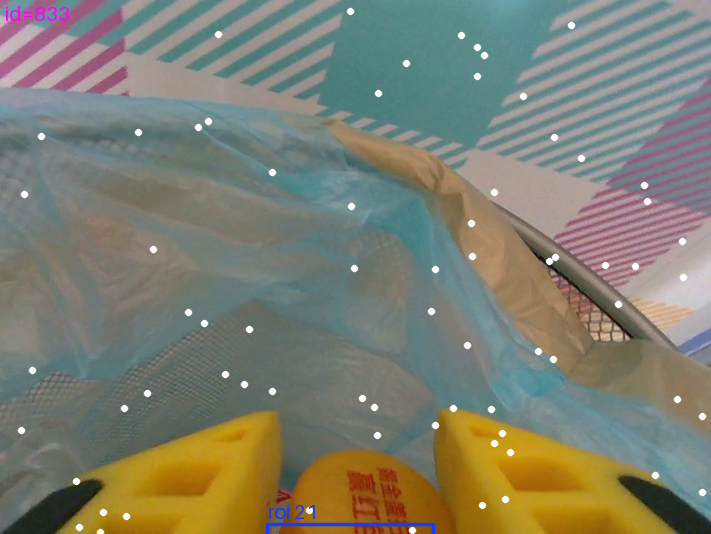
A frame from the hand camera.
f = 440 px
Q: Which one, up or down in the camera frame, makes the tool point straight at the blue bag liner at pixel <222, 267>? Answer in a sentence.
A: In the camera picture, the jaws need to travel toward the blue bag liner at pixel <222, 267> by going up.
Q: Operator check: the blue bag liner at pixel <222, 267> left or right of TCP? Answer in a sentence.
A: In the photo, the blue bag liner at pixel <222, 267> is found to the left of the gripper.
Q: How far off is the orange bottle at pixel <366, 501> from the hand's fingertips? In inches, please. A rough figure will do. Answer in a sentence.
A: The orange bottle at pixel <366, 501> is located 1 inch from the end effector's fingertips.
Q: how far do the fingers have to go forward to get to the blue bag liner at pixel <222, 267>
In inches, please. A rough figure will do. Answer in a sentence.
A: Measured along the approach axis, the fingertips are short of the blue bag liner at pixel <222, 267> by 2 inches.
